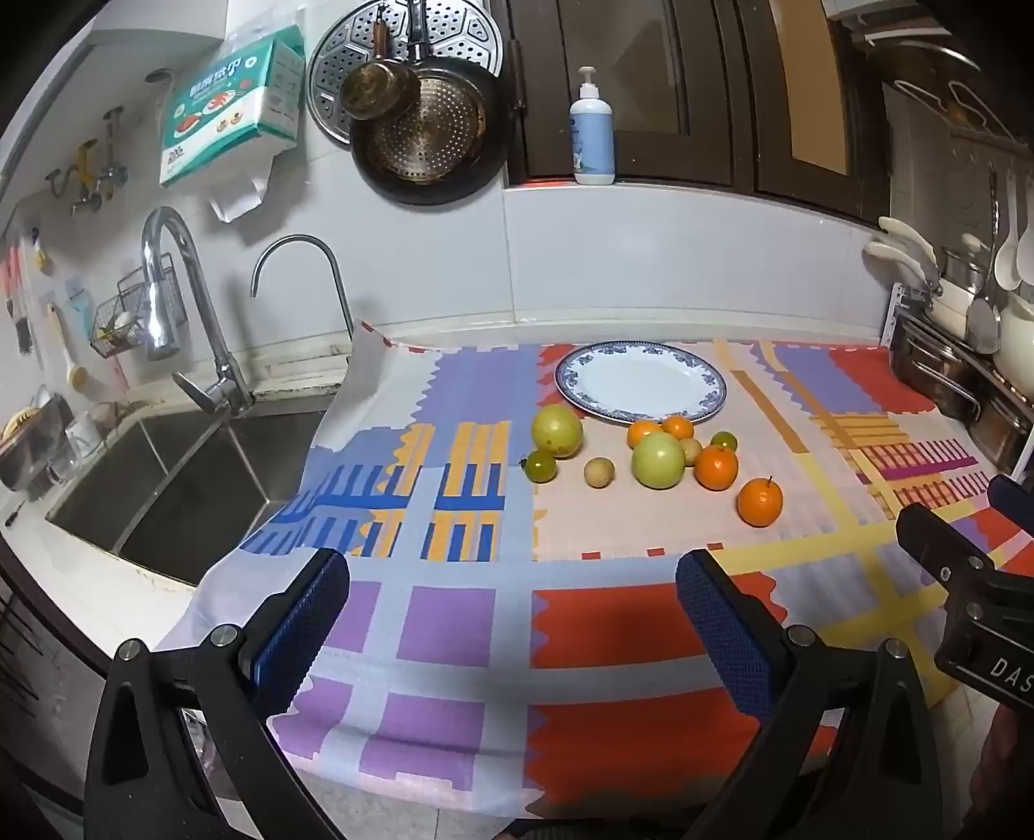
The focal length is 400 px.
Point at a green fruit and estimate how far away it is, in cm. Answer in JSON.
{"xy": [658, 459], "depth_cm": 31.8}
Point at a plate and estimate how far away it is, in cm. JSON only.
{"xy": [615, 380], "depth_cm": 49.3}
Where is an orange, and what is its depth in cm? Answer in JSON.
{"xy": [716, 468], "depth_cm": 31.1}
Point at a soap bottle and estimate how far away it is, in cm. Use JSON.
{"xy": [590, 115], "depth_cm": 39.4}
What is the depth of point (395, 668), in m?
0.219
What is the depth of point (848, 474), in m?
0.310
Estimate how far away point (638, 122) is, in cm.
45.0
